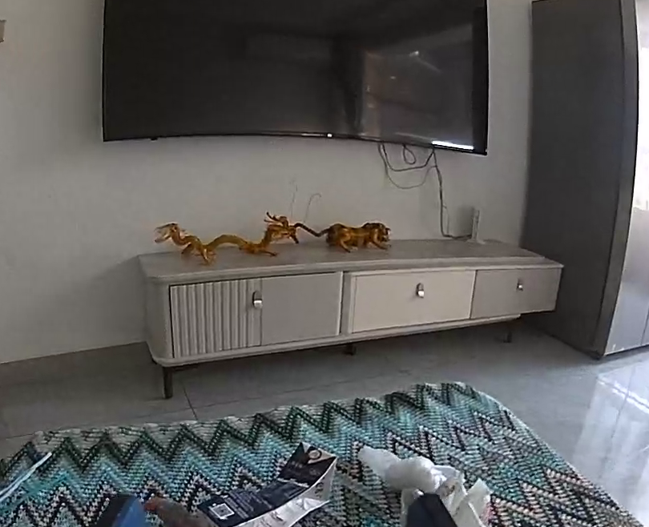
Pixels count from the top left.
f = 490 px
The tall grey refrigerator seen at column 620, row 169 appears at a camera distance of 1.87 meters.
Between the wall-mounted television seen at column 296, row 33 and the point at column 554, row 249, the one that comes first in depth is the wall-mounted television seen at column 296, row 33.
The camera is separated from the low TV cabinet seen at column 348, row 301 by 1.71 meters.
